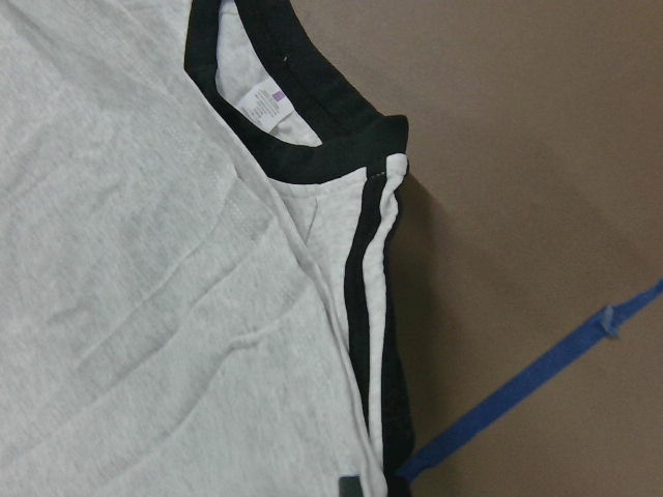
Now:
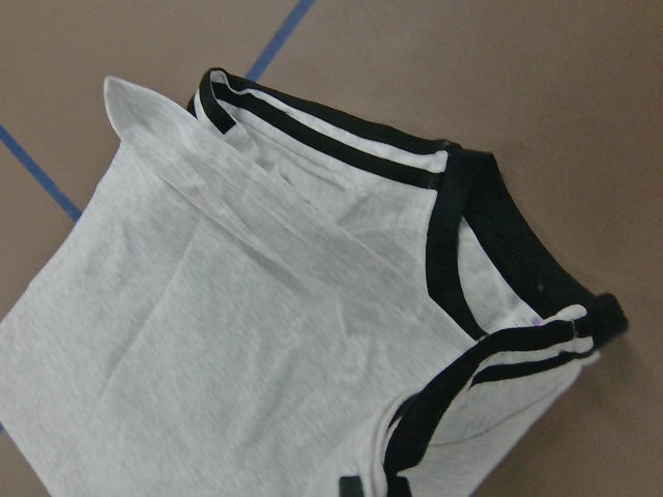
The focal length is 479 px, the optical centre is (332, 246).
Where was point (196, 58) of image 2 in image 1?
out of view
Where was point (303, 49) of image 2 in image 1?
out of view
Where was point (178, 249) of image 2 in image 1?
out of view
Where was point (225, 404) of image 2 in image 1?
out of view
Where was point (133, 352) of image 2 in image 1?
out of view
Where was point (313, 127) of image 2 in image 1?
out of view
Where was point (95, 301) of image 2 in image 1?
out of view
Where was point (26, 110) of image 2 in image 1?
out of view
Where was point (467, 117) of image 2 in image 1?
out of view
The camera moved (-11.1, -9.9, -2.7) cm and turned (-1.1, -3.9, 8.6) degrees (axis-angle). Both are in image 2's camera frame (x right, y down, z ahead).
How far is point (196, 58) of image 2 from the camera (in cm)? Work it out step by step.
Same point in image 1: out of view, so can't triangulate
Depth by eye ≈ 35.0 cm
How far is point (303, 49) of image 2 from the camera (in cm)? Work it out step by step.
Same point in image 1: out of view, so can't triangulate
Depth by eye ≈ 32.5 cm
